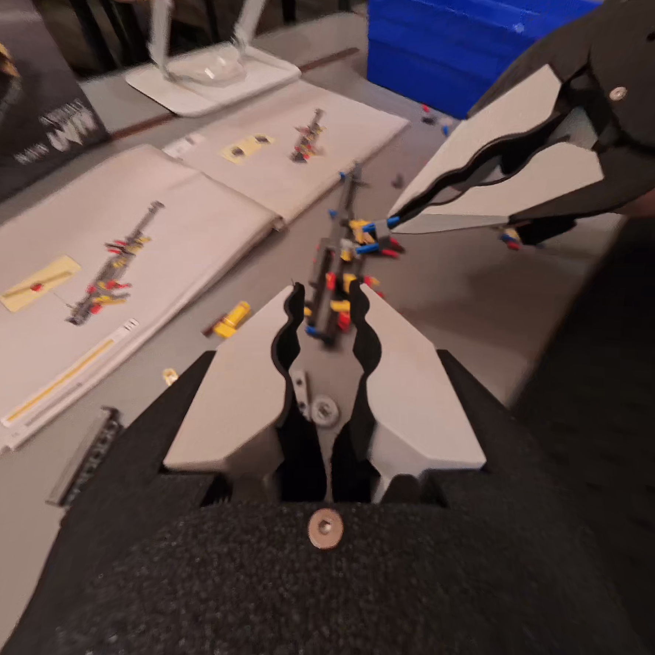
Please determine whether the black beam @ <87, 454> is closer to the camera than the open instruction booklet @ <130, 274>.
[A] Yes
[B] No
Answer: A
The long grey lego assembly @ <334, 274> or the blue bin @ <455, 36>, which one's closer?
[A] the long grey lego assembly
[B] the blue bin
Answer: A
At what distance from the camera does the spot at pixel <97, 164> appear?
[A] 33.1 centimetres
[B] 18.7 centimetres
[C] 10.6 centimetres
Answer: A
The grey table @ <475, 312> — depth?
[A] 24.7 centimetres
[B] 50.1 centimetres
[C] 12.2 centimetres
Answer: A
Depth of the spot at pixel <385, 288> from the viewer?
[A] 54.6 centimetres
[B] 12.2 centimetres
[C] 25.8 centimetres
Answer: C
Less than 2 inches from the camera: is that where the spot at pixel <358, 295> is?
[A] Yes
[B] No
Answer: B
